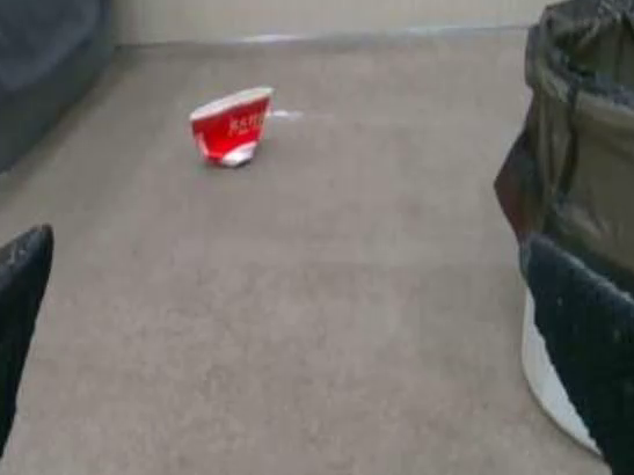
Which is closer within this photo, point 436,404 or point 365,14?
point 436,404

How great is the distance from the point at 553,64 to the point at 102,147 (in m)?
0.821

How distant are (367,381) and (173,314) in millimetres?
239

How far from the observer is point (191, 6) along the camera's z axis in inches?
59.90

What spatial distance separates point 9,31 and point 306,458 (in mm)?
786

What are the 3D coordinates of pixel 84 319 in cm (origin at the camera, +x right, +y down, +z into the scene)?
(-28.3, 7.5, 65.6)

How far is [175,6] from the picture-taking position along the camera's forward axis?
59.84 inches

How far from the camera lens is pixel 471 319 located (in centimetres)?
68.7

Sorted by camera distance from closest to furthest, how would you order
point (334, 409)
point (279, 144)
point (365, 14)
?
point (334, 409) → point (279, 144) → point (365, 14)

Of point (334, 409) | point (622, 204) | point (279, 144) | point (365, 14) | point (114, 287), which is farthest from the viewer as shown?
point (365, 14)

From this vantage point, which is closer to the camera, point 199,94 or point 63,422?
point 63,422

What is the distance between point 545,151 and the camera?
53.1 centimetres

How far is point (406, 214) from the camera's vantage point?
2.862ft

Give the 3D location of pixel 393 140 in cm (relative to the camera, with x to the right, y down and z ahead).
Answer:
(13.4, -13.1, 107.5)

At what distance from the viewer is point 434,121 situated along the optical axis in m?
1.136

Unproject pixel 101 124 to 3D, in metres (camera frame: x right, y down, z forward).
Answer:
(-0.456, -0.179, 1.153)

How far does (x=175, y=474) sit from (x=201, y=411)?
0.067m

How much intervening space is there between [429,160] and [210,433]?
60.4cm

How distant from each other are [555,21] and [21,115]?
887 mm

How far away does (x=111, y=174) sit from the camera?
3.183 feet

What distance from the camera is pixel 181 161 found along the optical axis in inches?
39.82

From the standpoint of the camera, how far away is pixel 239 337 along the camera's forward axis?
644mm

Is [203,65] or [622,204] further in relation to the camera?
[203,65]
